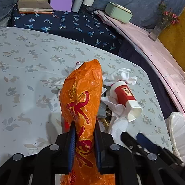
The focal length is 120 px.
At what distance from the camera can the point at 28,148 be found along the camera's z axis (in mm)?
178

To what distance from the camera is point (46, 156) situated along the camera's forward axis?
6.7cm

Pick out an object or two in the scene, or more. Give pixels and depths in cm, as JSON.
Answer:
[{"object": "orange bag", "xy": [84, 102], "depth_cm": 11.0}]

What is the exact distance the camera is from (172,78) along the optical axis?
623mm

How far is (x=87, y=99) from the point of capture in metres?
0.113

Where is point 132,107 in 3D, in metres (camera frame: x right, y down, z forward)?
(0.081, 0.031, 0.235)

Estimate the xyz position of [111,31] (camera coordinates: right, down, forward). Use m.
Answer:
(0.137, -0.432, 0.796)

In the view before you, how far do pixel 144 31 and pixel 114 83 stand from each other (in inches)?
44.64

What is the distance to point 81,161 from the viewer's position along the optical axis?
0.327ft

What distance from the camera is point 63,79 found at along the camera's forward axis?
30.7 centimetres

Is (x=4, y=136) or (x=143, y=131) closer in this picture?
(x=4, y=136)

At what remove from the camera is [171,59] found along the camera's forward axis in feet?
3.104

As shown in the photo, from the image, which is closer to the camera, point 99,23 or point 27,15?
point 27,15

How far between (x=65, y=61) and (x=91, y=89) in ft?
0.858

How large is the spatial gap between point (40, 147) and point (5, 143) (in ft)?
0.211

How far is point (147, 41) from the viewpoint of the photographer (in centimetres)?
86.3

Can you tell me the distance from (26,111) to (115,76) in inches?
8.57

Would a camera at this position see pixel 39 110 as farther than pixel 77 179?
Yes
